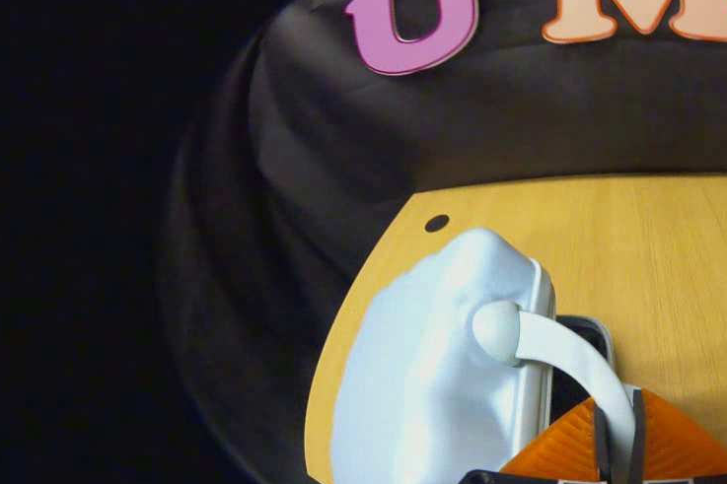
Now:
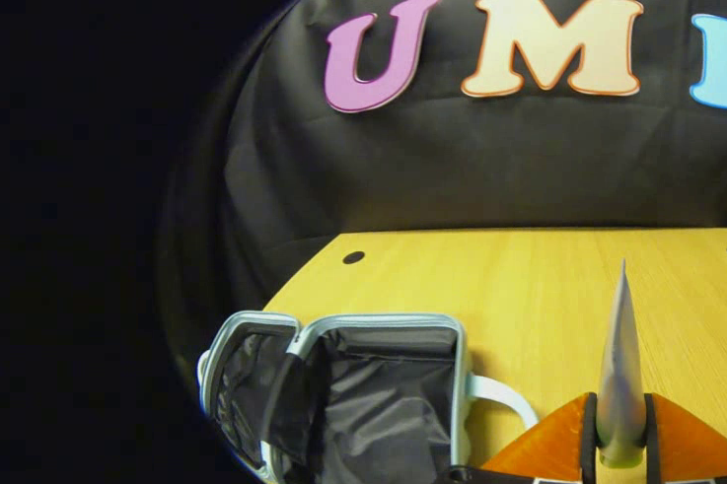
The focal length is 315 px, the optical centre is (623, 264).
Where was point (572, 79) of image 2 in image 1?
[674, 23]
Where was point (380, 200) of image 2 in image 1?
[457, 158]
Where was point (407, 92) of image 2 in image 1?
[472, 44]
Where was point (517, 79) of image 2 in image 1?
[609, 22]
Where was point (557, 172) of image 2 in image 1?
[662, 119]
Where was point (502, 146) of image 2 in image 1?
[599, 92]
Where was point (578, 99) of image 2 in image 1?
[682, 43]
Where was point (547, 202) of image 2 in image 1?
[651, 149]
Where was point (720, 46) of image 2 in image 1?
out of view
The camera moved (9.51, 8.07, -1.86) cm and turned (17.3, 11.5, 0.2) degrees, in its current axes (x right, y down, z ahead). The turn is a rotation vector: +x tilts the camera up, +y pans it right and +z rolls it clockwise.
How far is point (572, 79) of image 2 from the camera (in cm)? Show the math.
In image 1: (674, 23)
Lens distortion: too large to triangulate
Depth by eye ≈ 51.1 cm
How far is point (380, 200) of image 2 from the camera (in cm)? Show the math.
In image 1: (457, 158)
Lens distortion: too large to triangulate
Depth by eye ≈ 54.2 cm
